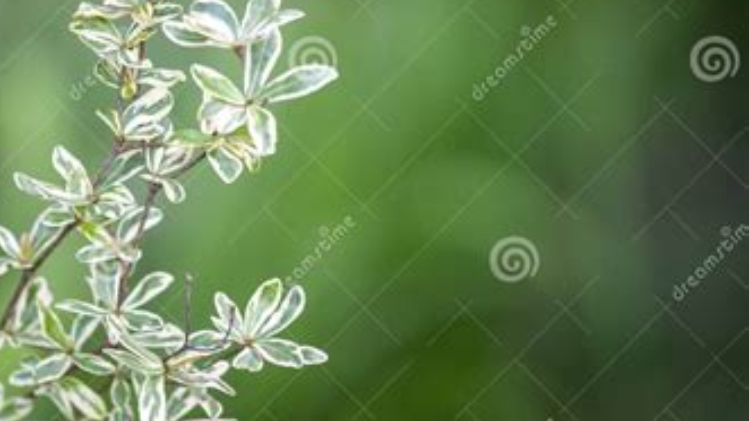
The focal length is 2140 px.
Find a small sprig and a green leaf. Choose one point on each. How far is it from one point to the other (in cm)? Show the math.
Small sprig: at (127, 313), depth ~ 78.9 cm
Green leaf: at (299, 82), depth ~ 77.4 cm
Gap in the image plane ~ 10.5 cm
Depth gap = 78.9 - 77.4 = 1.5 cm
Total distance = sqrt(gap in the image plane**2 + depth gap**2) = sqrt(10.5**2 + 1.5**2) = 10.6 cm
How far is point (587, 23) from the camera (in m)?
0.946
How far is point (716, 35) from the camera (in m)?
0.942
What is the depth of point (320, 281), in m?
0.925
